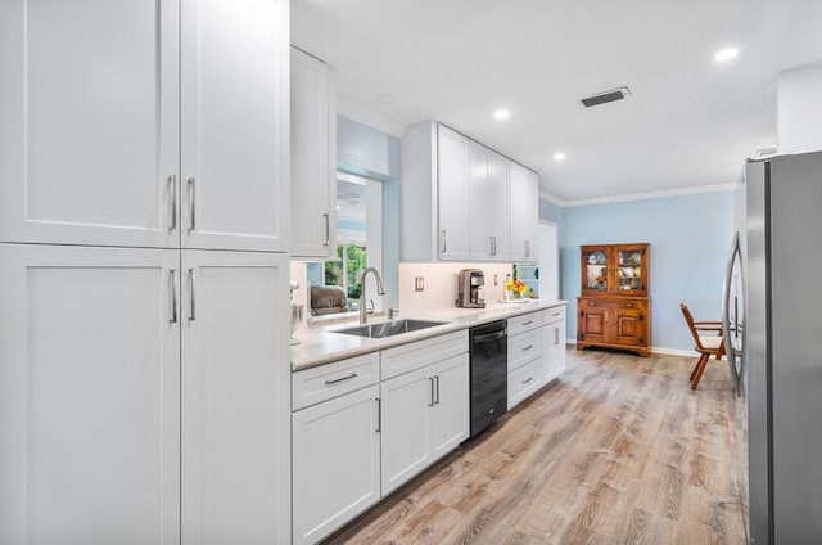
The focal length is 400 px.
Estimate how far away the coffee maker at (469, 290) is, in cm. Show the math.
Edge pixels: (471, 268), (471, 308)
Actual size: about 40.0 cm
Size in the image = 308 - 268 = 40 px
Depth = focal length * actual size / size in the image = 400 * 40.0 / 40 = 400.0 cm
